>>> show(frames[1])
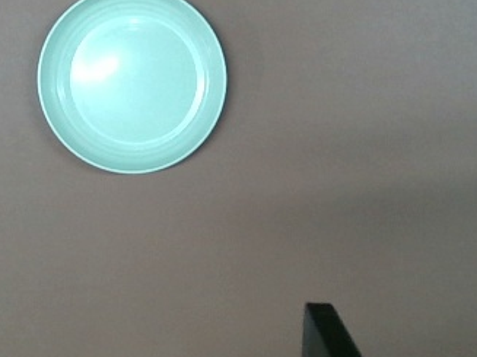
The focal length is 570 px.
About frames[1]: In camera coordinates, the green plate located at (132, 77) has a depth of 0.603 meters.
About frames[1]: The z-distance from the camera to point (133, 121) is 0.610 meters.
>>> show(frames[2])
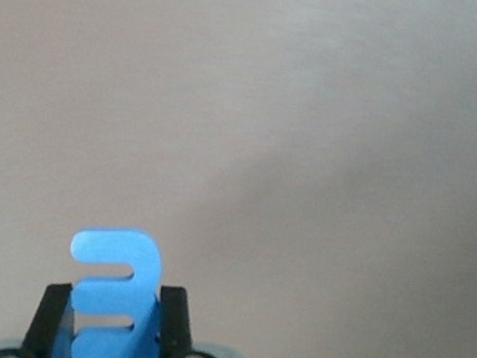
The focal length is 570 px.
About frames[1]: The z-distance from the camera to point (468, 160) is 0.663 meters.
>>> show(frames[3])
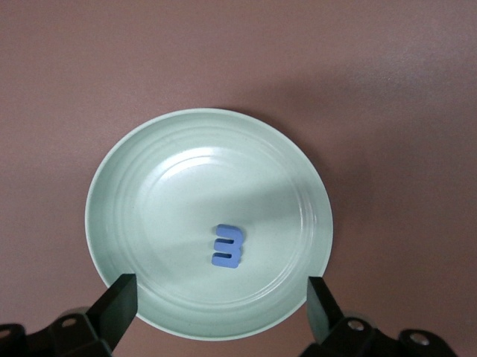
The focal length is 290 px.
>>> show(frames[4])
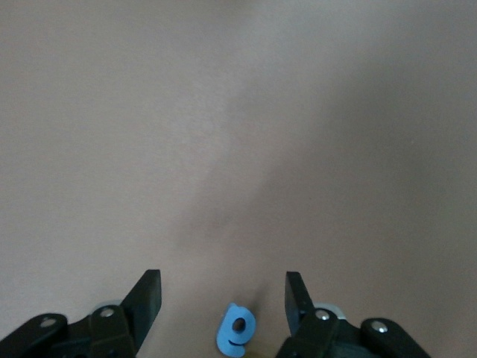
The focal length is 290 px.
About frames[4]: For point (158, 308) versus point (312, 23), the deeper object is point (312, 23).
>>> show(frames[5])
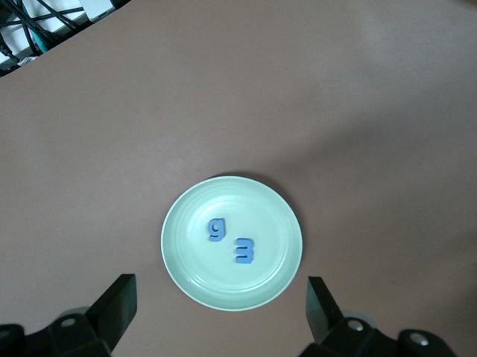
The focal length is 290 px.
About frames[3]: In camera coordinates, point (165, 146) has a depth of 0.235 meters.
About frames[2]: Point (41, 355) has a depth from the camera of 0.124 meters.
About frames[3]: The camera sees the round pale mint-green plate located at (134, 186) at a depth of 0.247 meters.
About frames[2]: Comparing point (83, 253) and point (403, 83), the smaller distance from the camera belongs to point (83, 253).
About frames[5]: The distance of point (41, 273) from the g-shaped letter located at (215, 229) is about 0.294 meters.
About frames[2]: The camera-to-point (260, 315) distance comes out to 0.273 meters.
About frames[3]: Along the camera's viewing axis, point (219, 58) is 0.228 meters out.
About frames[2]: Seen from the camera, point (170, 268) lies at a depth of 0.269 meters.
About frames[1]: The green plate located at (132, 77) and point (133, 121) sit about 0.048 meters from each other.
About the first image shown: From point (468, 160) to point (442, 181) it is 0.037 meters.
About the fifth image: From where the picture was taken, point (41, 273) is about 0.458 meters away.
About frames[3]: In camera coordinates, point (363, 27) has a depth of 0.219 meters.
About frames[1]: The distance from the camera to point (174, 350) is 0.659 meters.
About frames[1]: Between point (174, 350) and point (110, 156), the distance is 0.234 meters.
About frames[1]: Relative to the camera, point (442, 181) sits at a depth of 0.664 meters.
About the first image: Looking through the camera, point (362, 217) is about 0.660 meters away.
